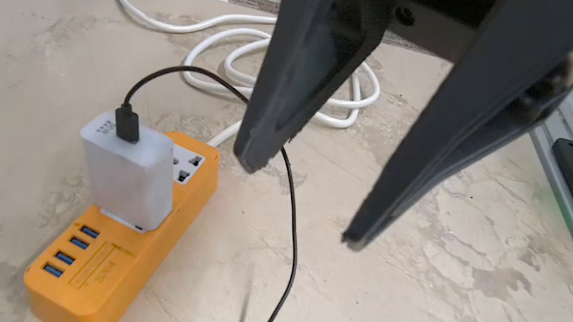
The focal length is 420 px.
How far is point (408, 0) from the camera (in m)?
0.133
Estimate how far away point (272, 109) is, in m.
0.109
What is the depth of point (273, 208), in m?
0.336
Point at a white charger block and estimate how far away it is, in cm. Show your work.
Pixel: (127, 166)
Endpoints: (88, 170), (172, 170)
Span in pixels = 172 - 88 = 84 px
True span ≈ 5.1 cm
Distance from the camera = focal length · true span / span in pixels = 420 · 5.1 / 84 = 25.5 cm
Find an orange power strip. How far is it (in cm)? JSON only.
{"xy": [89, 273], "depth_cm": 23.6}
